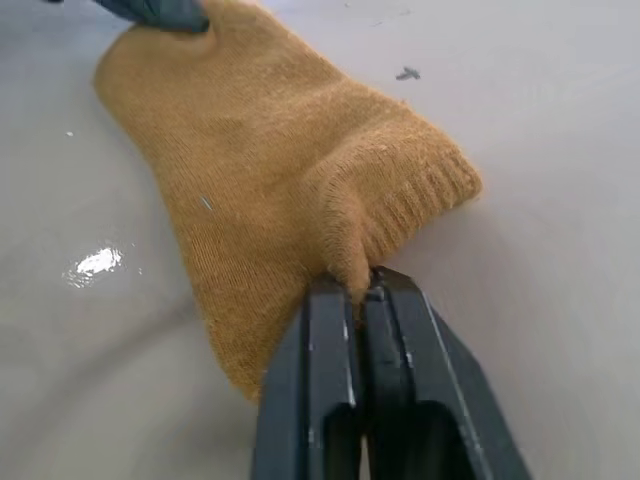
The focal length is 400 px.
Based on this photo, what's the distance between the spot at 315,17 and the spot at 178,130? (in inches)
3.5

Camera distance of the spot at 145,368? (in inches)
3.9

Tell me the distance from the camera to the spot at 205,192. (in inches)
4.4

